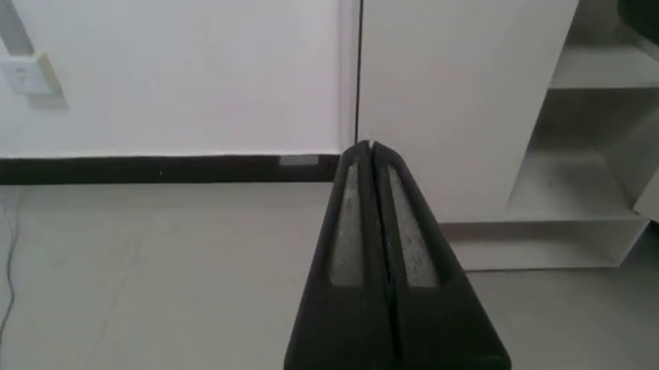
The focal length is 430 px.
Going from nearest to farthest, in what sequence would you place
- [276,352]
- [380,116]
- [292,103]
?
1. [380,116]
2. [276,352]
3. [292,103]

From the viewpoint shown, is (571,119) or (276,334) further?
(571,119)

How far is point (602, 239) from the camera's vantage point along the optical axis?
0.696m

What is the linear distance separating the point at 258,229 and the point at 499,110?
0.437 m

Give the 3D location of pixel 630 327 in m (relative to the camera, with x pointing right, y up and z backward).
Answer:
(0.456, -0.216, -0.626)

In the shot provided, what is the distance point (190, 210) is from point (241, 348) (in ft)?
0.915

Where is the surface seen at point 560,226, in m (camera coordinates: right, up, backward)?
(0.402, -0.071, -0.723)

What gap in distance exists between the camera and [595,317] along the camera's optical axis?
25.11 inches

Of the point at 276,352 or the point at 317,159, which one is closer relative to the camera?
the point at 276,352

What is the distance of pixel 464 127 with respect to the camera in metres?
0.490

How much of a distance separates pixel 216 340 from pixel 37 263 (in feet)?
1.115

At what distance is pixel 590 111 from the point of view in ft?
2.308

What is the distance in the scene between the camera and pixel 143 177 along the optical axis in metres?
0.784

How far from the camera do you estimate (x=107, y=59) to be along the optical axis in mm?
658

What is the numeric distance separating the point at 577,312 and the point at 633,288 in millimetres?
117

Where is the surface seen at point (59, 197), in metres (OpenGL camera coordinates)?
(-0.502, -0.023, -0.779)

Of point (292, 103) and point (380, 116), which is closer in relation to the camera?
point (380, 116)

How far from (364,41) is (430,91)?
9.6cm

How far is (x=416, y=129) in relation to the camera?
0.489 m

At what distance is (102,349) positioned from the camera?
0.586 metres

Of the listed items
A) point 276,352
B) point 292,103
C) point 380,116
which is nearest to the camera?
point 380,116

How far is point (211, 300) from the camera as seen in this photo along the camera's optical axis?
2.093 ft

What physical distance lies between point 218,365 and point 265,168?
0.349 meters
